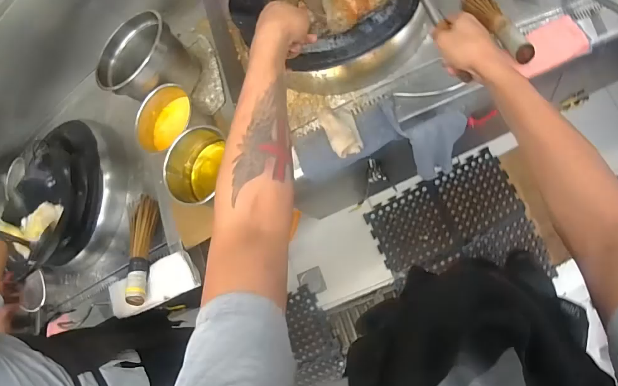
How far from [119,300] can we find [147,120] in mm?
468

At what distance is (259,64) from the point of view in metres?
0.42

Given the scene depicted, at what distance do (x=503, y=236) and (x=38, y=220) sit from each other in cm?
160.7

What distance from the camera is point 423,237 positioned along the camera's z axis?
1436 mm

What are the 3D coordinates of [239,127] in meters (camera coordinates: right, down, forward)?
(-0.074, -0.071, 0.406)

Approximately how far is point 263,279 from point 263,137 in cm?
14.8

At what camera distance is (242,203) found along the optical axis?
1.254 ft

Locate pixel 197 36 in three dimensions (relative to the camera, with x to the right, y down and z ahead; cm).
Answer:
(-32.5, -46.1, 103.0)

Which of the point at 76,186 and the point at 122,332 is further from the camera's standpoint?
the point at 76,186

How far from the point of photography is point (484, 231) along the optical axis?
1360 mm

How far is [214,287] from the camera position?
336 mm

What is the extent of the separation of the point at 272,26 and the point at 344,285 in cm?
121.3

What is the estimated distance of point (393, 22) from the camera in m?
0.79

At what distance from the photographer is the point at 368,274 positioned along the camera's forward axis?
4.821ft

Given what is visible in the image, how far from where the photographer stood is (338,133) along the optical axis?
0.75 m

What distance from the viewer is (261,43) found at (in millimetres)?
434

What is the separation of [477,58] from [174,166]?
69.5 cm

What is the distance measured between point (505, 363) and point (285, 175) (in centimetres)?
28.4

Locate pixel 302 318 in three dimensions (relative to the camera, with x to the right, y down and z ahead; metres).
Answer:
(-0.029, 0.515, 1.527)
